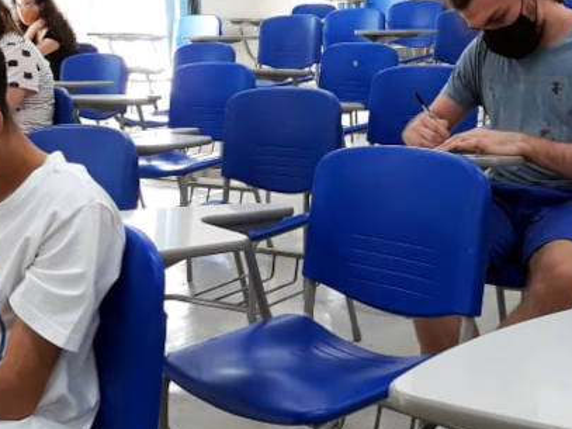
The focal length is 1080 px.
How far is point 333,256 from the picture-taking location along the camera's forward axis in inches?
88.5

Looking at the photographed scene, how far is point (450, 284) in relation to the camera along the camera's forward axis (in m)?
2.05

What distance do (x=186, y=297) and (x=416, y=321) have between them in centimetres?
122

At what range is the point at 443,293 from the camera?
2.06 metres

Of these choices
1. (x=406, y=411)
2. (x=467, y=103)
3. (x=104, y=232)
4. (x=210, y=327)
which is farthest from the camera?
(x=210, y=327)

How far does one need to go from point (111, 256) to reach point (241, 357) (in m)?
0.66

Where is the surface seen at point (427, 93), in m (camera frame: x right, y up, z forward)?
(0.48, 0.41, 3.63)

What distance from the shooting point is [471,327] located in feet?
6.70

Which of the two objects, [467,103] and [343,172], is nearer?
[343,172]

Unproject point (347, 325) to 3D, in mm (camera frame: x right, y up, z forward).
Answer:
(202, -363, 3546)

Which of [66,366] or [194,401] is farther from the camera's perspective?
[194,401]

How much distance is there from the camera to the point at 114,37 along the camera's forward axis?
7.26 meters

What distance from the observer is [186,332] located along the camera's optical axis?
141 inches

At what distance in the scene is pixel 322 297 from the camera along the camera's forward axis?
3854 millimetres

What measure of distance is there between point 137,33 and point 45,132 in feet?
16.8

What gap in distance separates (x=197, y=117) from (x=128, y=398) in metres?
3.11

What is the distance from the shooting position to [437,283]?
2.08m

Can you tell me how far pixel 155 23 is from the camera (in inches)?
327

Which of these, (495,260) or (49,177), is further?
(495,260)

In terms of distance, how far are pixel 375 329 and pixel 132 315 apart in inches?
80.8

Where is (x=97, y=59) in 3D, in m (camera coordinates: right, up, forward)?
(-0.96, 0.79, 5.45)

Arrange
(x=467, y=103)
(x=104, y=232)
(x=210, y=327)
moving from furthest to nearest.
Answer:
(x=210, y=327) > (x=467, y=103) > (x=104, y=232)

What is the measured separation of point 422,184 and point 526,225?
18.1 inches
